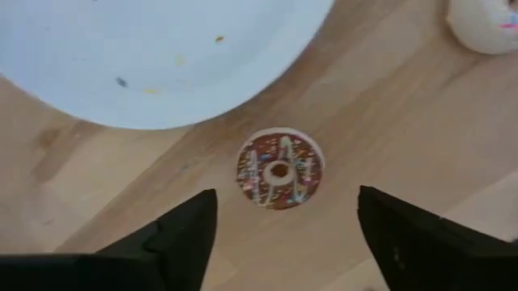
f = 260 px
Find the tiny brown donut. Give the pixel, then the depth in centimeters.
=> (280, 169), 14.8cm
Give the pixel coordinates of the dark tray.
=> Not in view.
